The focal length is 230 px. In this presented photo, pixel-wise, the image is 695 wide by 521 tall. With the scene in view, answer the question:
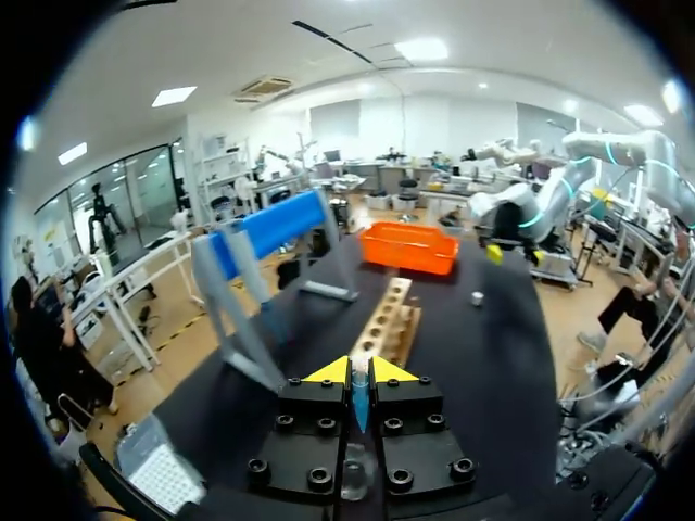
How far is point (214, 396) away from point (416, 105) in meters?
5.743

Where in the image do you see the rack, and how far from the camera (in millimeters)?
(384, 320), 383 millimeters

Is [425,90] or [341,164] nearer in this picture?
[425,90]

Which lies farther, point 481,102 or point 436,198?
point 481,102

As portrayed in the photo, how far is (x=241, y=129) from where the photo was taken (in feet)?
12.990

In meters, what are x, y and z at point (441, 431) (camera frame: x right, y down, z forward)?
(0.028, 0.054, 0.061)

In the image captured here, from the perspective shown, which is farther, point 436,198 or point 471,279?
point 436,198

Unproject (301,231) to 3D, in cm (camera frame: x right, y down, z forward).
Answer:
(-10.5, -7.4, 40.9)

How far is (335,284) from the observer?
0.629 meters

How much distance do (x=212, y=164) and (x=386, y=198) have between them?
3549 mm

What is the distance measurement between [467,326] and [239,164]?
5.131 m

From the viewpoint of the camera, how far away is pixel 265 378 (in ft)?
1.160

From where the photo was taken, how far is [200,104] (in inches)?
102.62

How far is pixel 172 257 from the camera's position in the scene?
2.949m

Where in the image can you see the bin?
[412, 244]

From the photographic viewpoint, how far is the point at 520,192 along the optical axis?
49.1 cm

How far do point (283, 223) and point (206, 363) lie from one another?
0.341 m

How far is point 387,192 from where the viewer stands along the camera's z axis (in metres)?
4.235

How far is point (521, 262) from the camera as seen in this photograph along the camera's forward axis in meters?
0.679
